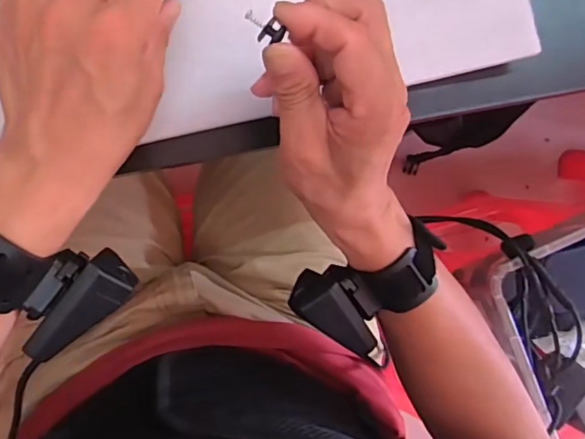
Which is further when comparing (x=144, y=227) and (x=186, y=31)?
(x=144, y=227)

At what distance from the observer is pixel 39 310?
11.29 inches

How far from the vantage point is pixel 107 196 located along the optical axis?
0.53m

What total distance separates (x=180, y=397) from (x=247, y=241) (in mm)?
202

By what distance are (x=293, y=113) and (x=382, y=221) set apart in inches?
3.67

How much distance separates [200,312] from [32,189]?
233 mm

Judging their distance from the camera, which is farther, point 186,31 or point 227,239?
point 227,239

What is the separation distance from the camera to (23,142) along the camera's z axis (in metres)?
0.26

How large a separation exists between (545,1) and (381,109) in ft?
0.75

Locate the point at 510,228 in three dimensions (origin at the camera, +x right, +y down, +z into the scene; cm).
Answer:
(46.2, 1.9, 113.8)

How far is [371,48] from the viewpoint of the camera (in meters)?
0.25

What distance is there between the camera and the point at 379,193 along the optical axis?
1.018ft

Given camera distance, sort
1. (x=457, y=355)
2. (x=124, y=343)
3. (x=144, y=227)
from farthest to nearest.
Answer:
(x=144, y=227), (x=124, y=343), (x=457, y=355)

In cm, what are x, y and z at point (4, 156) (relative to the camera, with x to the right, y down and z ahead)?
(-14.8, -3.2, 26.2)

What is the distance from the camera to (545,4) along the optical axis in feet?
1.29

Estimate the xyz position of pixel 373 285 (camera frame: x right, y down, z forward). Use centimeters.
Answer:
(5.2, 4.3, 34.5)

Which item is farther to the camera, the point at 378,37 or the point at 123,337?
the point at 123,337

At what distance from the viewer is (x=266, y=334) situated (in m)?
0.46

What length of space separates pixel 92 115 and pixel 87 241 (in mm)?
276

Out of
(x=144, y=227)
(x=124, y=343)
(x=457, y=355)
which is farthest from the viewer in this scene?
(x=144, y=227)

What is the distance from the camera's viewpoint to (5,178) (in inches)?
10.23

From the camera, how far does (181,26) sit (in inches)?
12.99

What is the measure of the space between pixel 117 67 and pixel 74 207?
7.7cm
